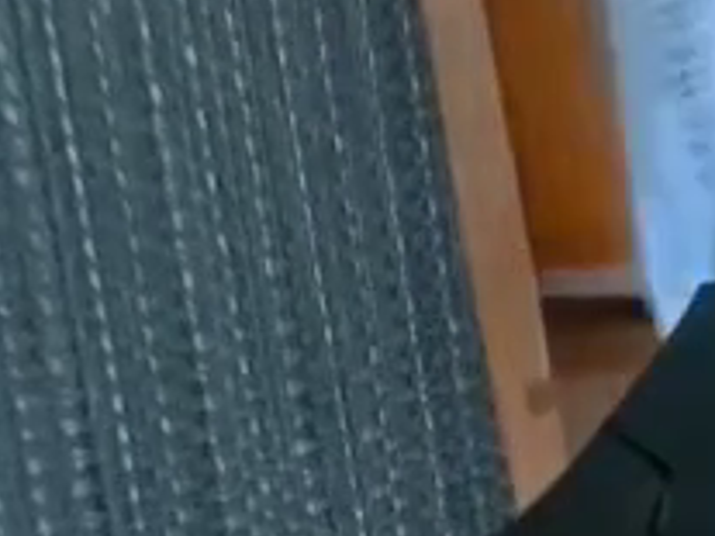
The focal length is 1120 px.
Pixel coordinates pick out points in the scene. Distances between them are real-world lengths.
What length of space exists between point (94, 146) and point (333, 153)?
3.9cm

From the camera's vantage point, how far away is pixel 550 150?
0.573ft

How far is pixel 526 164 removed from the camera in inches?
7.01

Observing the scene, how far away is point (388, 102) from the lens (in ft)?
0.648

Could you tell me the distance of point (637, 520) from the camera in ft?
0.207

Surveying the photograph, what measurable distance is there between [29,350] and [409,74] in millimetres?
78

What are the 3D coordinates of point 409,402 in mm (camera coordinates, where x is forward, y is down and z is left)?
(204, 24, -10)

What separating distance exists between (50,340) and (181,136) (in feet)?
0.132

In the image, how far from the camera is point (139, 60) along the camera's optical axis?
0.652 feet

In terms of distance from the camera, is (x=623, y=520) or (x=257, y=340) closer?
(x=623, y=520)

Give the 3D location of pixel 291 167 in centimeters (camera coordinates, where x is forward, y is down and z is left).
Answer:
(20.0, -1.7, 1.0)

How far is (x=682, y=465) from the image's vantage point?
69mm

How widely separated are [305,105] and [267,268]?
0.029m

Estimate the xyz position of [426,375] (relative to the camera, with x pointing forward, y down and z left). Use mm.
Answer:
(203, 19, -13)

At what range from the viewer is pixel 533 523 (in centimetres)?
6.5

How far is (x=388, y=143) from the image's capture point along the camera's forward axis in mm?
198

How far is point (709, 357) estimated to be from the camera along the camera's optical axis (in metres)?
0.085
